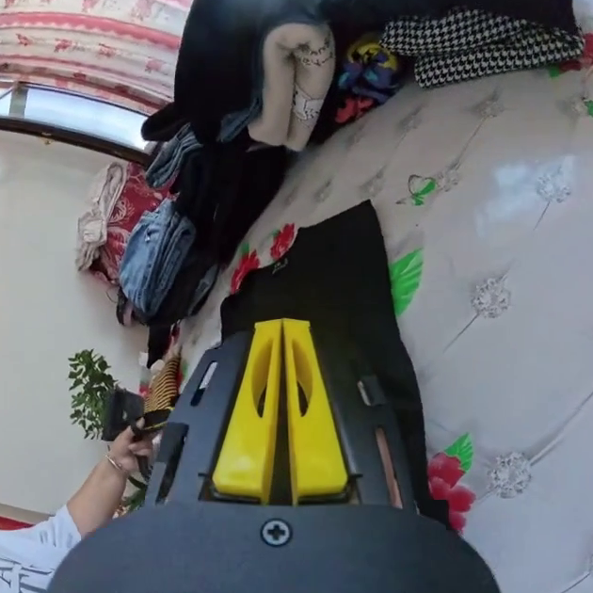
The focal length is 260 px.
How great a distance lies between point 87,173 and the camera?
1712 millimetres

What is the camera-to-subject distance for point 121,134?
60.62 inches

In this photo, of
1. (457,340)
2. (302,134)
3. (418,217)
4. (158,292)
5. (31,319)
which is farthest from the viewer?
(31,319)

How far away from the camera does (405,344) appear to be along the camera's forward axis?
28.6 cm

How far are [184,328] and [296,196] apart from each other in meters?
0.811

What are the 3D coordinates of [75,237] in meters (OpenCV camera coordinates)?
(-1.663, -0.506, 1.564)

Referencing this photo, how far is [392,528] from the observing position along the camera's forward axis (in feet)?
0.138

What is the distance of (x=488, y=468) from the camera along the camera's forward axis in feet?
0.545

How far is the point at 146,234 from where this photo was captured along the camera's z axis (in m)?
0.885

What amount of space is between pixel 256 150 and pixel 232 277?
0.387 meters

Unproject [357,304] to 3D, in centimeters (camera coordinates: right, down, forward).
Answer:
(8.1, 1.0, 34.8)

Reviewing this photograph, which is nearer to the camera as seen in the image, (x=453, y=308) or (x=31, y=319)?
(x=453, y=308)

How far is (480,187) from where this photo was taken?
26.1 cm

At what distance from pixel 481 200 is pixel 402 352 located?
0.198 meters

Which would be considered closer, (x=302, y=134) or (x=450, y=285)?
(x=450, y=285)

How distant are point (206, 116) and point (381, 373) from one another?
589 millimetres

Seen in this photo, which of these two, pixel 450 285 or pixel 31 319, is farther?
pixel 31 319

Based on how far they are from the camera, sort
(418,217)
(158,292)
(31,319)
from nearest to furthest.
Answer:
(418,217) < (158,292) < (31,319)

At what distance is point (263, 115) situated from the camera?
500mm

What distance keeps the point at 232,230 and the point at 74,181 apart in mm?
1997

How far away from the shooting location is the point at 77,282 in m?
1.512

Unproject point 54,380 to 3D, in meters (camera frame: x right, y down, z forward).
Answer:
(-1.642, 0.531, 1.251)

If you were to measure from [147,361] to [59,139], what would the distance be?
171.7 centimetres
